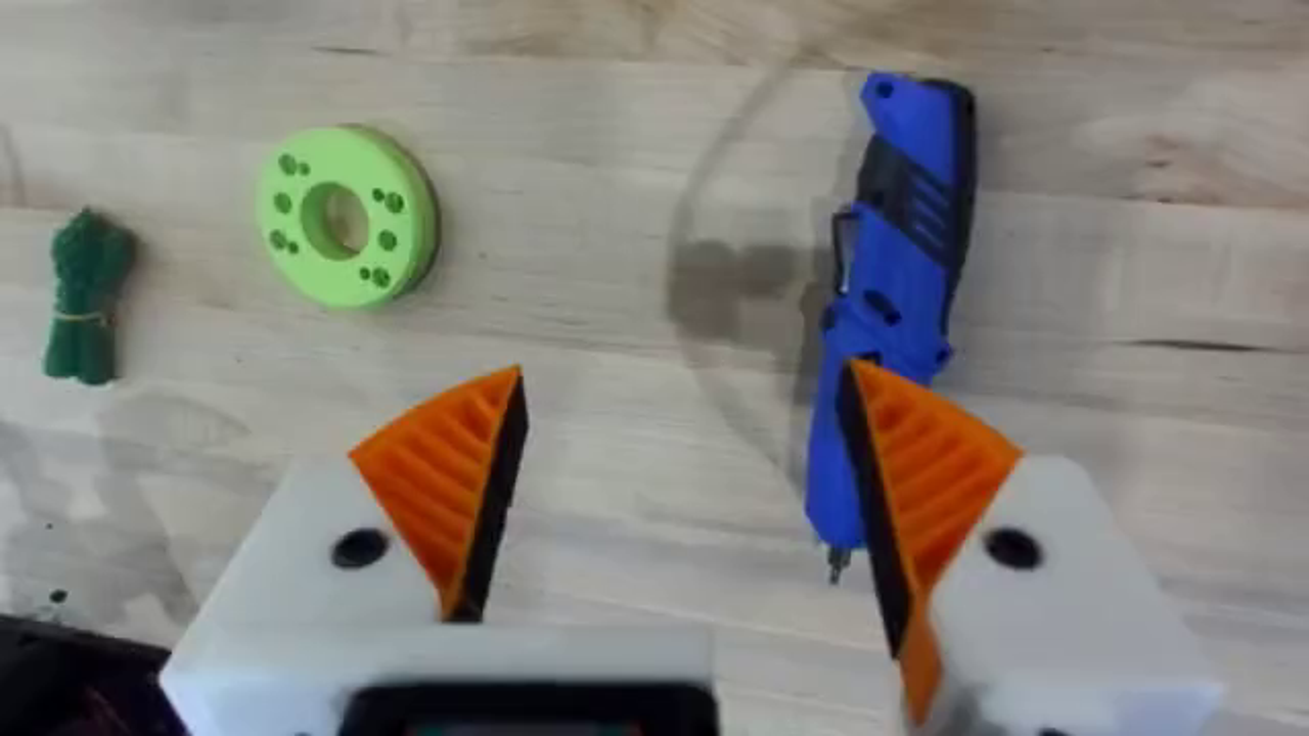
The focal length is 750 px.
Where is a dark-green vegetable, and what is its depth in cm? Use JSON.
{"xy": [88, 297], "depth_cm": 41.0}
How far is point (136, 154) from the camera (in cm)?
40.3
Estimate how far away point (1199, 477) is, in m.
0.337
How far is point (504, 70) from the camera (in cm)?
35.1
